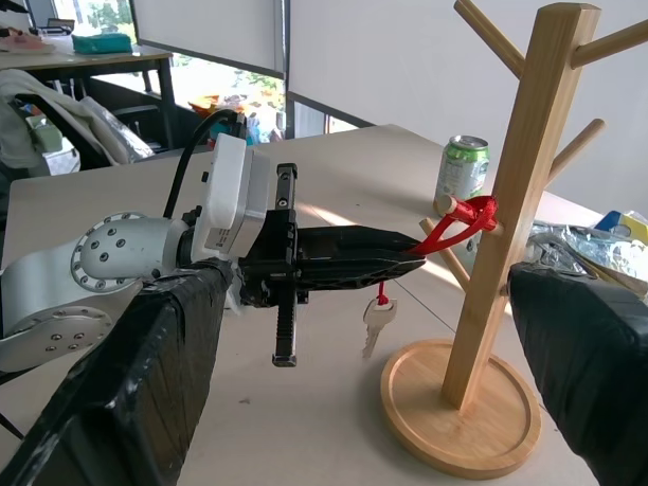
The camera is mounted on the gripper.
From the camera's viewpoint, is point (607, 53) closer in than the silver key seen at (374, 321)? yep
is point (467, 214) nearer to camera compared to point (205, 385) nope
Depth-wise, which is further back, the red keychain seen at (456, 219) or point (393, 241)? point (393, 241)
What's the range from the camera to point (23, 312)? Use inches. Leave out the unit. 9.0
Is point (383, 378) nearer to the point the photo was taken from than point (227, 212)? nope
